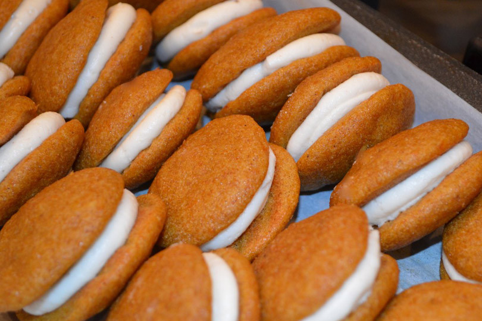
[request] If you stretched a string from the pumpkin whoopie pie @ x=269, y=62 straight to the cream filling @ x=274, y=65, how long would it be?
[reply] 0.1 inches
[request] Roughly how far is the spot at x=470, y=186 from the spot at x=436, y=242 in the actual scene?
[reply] 1.7 inches
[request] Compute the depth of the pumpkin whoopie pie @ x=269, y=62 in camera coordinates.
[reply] 11.9 inches
